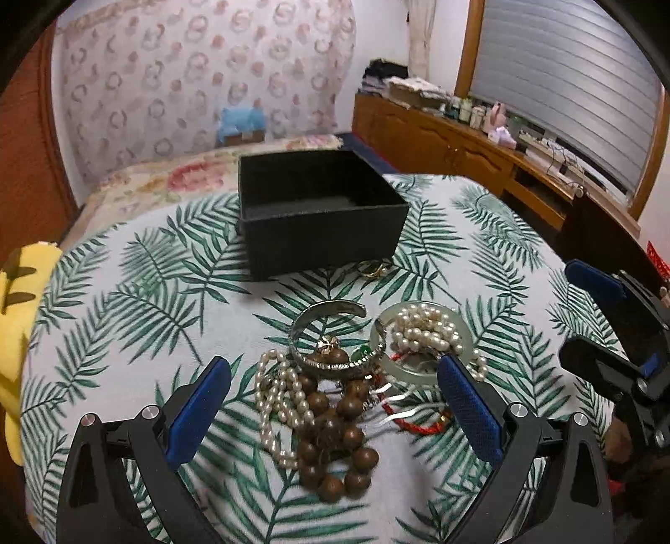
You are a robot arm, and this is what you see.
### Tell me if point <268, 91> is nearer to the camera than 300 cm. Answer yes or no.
yes

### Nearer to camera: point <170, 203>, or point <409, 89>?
point <170, 203>

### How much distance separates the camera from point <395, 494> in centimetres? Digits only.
10.6

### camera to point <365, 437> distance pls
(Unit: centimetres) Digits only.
12.9

